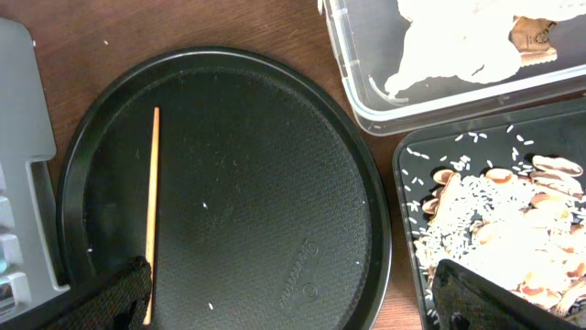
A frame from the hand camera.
<question>Compared with the jaws, is the shallow black tray at pixel (273, 232) on the left or the right?</question>
<answer>Left.</answer>
